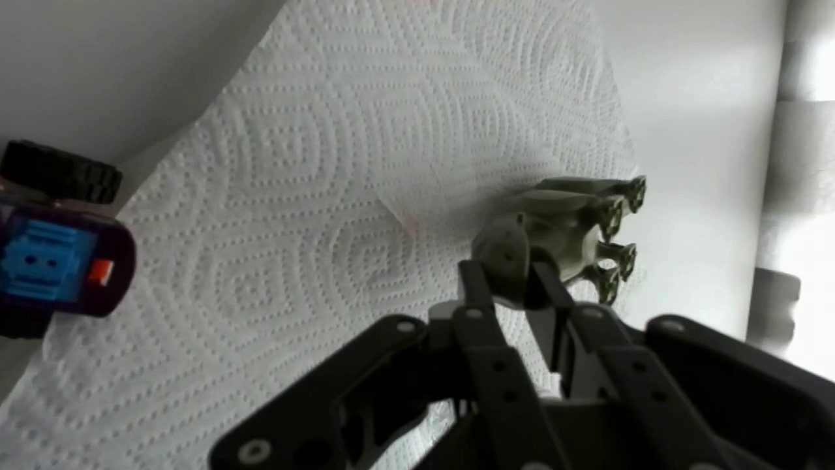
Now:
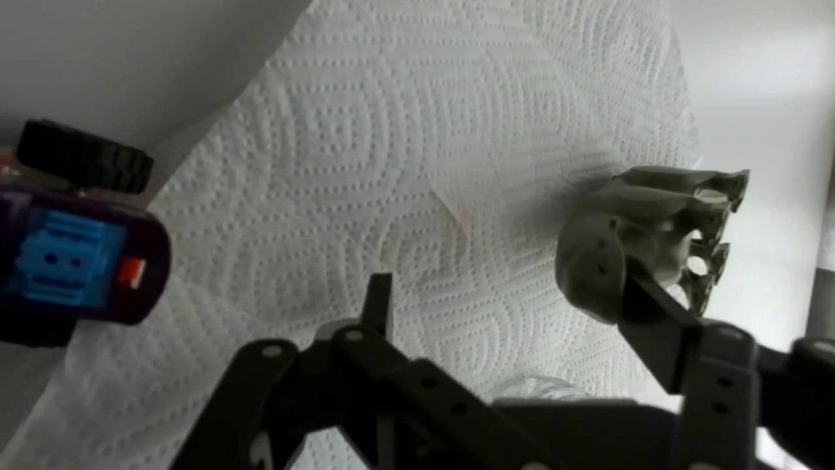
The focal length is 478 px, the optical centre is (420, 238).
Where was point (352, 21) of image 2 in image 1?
[301, 52]
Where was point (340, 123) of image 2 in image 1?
[291, 141]
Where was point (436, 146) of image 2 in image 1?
[382, 159]
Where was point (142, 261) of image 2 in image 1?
[111, 262]
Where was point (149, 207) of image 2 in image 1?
[117, 216]
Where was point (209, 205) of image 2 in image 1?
[172, 214]
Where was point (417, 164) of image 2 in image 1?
[364, 176]
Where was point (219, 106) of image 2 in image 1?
[182, 125]
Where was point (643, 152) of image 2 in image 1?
[582, 162]
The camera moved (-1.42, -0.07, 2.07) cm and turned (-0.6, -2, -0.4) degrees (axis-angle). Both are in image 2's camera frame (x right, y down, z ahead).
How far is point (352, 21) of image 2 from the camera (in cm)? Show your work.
Same point in image 1: (301, 52)
Lens distortion: small
Without the rotation = (301, 52) rotated by (0.6, 2, 0.4) degrees = (319, 47)
Parallax in x = 319 - 352 = -33 px
Pixels from centre = 319 - 420 = -101 px
Depth = (focal length · move right - pixels from centre · move ahead) / parallax = (478 · (-1.42) - (-101) · 2.07) / (-33) = (-678.76 - (-209.07)) / (-33) = -469.69 / (-33) = 14.2 cm
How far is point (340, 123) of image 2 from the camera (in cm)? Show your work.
Same point in image 1: (291, 141)
Lens distortion: small
Without the rotation = (291, 141) rotated by (0.6, 2, 0.4) degrees = (309, 136)
Parallax in x = 309 - 340 = -31 px
Pixels from centre = 309 - 420 = -111 px
Depth = (focal length · move right - pixels from centre · move ahead) / parallax = (478 · (-1.42) - (-111) · 2.07) / (-31) = (-678.76 - (-229.77)) / (-31) = -448.99 / (-31) = 14.5 cm
